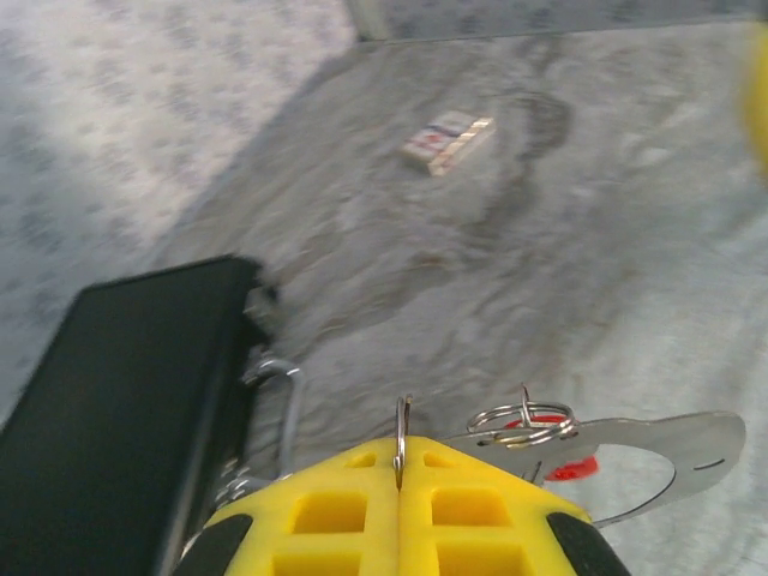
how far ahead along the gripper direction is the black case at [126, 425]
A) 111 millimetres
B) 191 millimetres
B
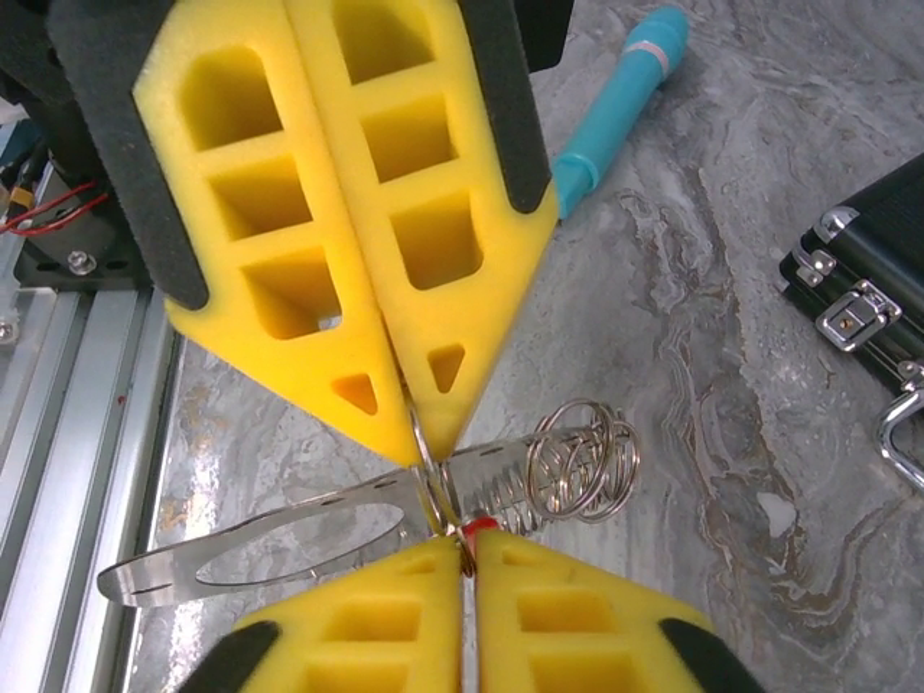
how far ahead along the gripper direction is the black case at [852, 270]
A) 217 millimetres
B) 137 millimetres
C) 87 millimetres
A
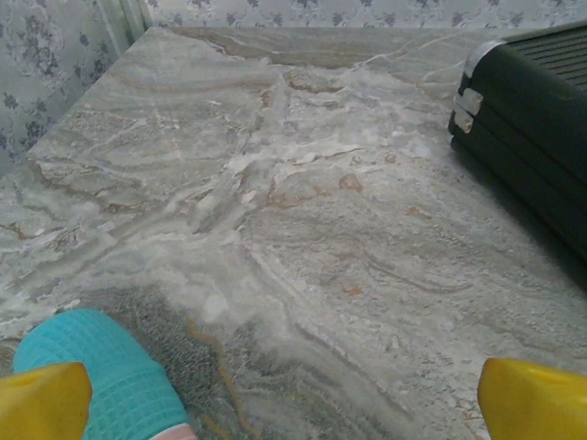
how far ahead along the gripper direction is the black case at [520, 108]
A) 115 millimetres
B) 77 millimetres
A
